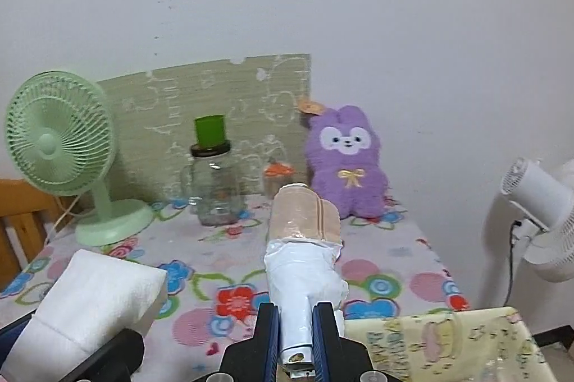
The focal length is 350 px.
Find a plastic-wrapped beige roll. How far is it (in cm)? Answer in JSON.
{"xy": [303, 228], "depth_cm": 15.4}
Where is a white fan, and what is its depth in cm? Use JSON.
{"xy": [572, 208], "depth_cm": 53.8}
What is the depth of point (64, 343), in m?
0.11
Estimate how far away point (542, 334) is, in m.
1.02
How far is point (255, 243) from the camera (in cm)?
53.9
